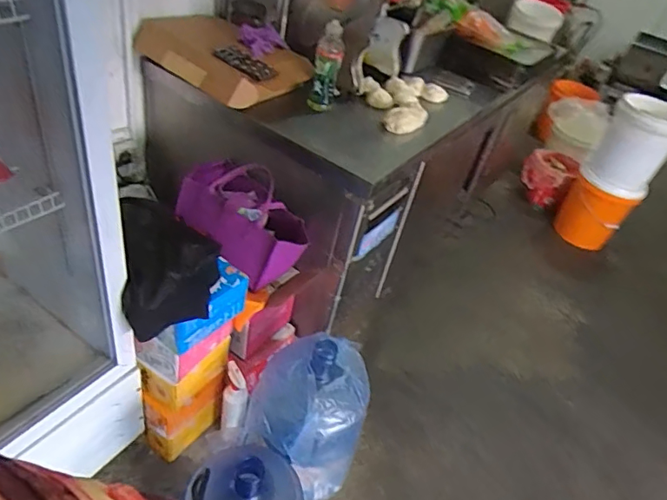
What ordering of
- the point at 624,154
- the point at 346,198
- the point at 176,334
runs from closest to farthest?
the point at 176,334 → the point at 346,198 → the point at 624,154

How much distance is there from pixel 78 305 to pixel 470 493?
4.163ft

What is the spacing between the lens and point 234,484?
1013 mm

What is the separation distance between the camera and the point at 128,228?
1.022m

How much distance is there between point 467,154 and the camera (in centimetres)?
188.7

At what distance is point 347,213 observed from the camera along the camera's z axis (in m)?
1.262

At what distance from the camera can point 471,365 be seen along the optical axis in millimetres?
1926

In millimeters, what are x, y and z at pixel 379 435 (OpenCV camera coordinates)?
(144, 585, 1592)

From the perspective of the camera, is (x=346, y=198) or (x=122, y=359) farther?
(x=346, y=198)

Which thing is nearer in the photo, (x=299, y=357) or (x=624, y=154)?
(x=299, y=357)

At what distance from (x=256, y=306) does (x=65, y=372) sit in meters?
0.454

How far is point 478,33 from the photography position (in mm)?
1941

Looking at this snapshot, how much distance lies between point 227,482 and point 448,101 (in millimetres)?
1297

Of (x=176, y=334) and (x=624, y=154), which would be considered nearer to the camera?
(x=176, y=334)

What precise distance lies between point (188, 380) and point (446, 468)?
34.26 inches

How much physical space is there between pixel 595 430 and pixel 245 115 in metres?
1.592

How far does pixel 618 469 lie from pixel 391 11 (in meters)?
1.653

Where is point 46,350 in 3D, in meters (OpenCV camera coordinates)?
(-0.663, 0.232, 1.173)

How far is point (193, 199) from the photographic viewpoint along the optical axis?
4.354 feet

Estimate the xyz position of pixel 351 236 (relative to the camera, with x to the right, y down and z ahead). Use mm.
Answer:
(46, -35, 1303)

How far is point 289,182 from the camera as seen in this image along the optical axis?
56.58 inches

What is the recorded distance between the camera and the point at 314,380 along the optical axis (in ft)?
3.892

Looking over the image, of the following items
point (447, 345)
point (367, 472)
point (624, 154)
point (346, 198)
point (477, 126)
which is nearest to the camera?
point (346, 198)
